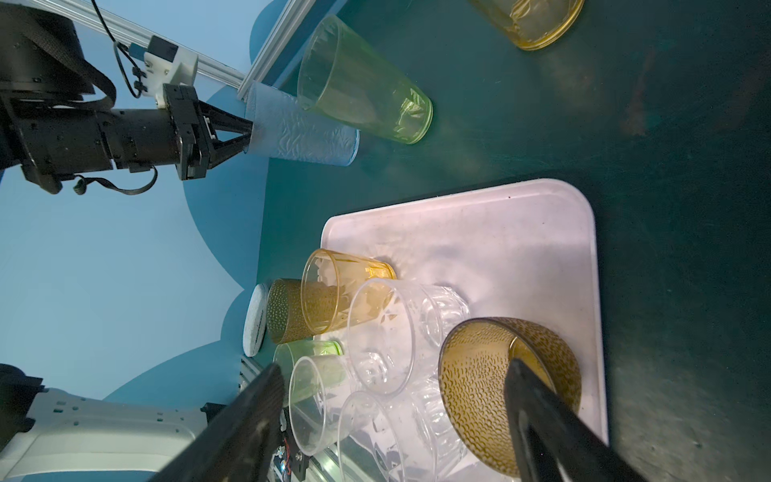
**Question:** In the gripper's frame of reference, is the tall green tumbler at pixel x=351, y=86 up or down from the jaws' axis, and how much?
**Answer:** 7.9 centimeters up

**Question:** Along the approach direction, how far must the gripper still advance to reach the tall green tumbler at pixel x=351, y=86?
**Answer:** 21.1 centimeters

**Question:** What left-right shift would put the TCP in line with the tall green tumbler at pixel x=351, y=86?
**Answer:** 2.9 centimeters to the left

